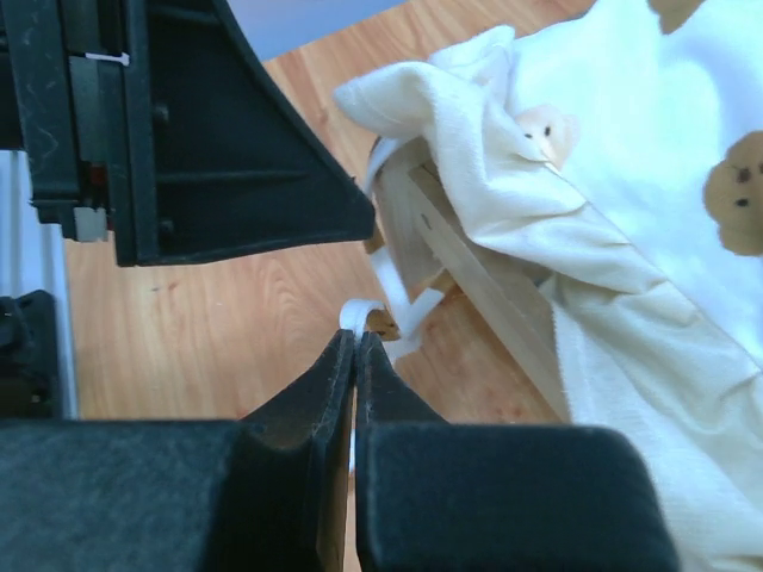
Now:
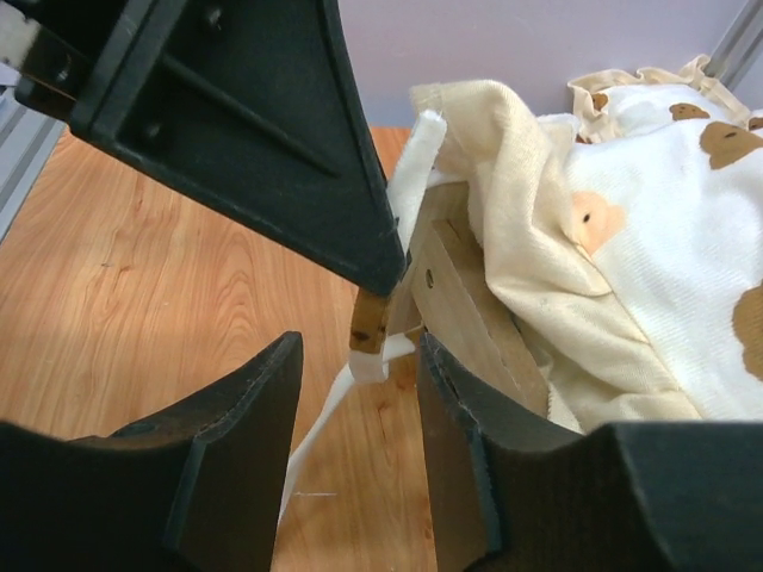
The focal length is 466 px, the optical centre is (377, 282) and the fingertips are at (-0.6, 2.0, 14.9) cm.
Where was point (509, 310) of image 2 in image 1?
[497, 251]
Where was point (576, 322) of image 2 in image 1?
[557, 246]
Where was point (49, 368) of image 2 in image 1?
[158, 393]
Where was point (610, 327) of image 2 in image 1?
[591, 239]
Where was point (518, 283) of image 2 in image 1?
[496, 226]
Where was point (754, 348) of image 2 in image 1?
[727, 224]
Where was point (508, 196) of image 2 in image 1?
[457, 162]
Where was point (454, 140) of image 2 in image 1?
[392, 121]
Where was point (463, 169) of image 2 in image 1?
[413, 131]
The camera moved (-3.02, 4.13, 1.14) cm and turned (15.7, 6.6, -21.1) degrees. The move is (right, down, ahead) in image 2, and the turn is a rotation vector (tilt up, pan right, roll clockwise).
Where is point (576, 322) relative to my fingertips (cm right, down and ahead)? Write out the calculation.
In image 1: (557, 246)
Lens distortion: small
Corrected for the turn = (557, 246) rotated by (-15.7, -6.6, 21.1) degrees = (481, 429)
Disparity in y = 429 - 322 = 107 px
Pixels from centre = 429 - 282 = 147 px
Depth = (focal length * move down - pixels from centre * move ahead) / disparity = (466 * 4.13 - 147 * 1.14) / 107 = (1924.58 - 167.58) / 107 = 1757 / 107 = 16.4 cm
Right of the camera = (x - centre x) * depth / focal length = (576 - 377) * 16.4 / 466 = 7.0 cm
Down from the camera = (y - centre y) * depth / focal length = (322 - 282) * 16.4 / 466 = 1.4 cm
From the fingertips = (right, down, depth) - fingertips = (7.0, 1.4, 16.4) - (-0.6, 2.0, 14.9) = (7.6, -0.6, 1.5) cm
Is that point where the fingertips would close? no
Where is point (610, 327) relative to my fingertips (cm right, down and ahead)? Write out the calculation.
In image 1: (591, 239)
Lens distortion: small
Corrected for the turn = (591, 239) rotated by (-15.7, -6.6, 21.1) degrees = (514, 434)
Disparity in y = 434 - 327 = 107 px
Pixels from centre = 434 - 282 = 152 px
Depth = (focal length * move down - pixels from centre * move ahead) / disparity = (466 * 4.13 - 152 * 1.14) / 107 = (1924.58 - 173.28) / 107 = 1751.3 / 107 = 16.4 cm
Right of the camera = (x - centre x) * depth / focal length = (610 - 377) * 16.4 / 466 = 8.2 cm
Down from the camera = (y - centre y) * depth / focal length = (327 - 282) * 16.4 / 466 = 1.6 cm
From the fingertips = (right, down, depth) - fingertips = (8.2, 1.6, 16.4) - (-0.6, 2.0, 14.9) = (8.8, -0.4, 1.5) cm
Is that point where the fingertips would close? no
